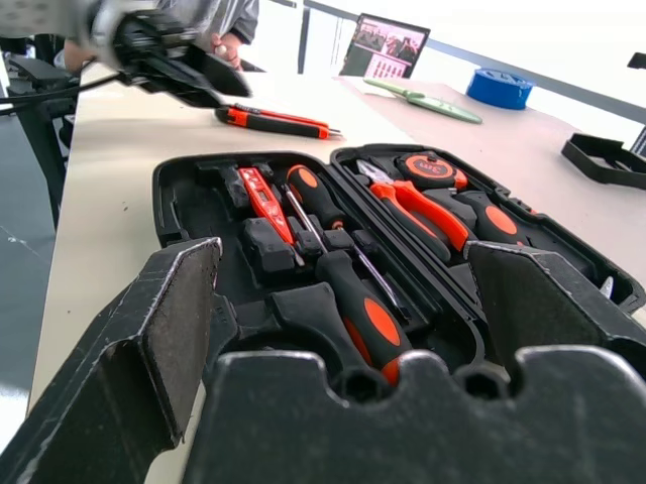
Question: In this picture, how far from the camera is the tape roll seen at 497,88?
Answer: I'd say 76.0 cm.

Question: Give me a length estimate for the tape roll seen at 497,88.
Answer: 10.9 cm or so.

